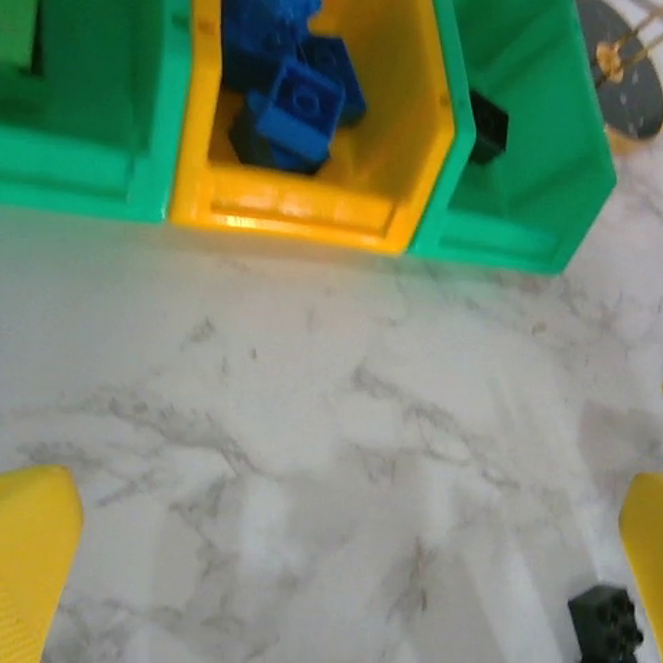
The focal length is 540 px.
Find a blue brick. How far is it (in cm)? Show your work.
Location: (326, 54)
Edges: (314, 36), (361, 117)
Span in the image = √((361 - 314)² + (117 - 36)²) = 94 px
True span ≈ 5.0 cm
Depth = focal length · true span / span in the image = 540 · 5.0 / 94 = 28.7 cm
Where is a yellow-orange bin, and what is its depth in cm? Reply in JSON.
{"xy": [366, 199], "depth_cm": 25.9}
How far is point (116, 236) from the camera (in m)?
0.24
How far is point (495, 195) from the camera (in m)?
0.37
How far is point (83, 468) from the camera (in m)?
0.21
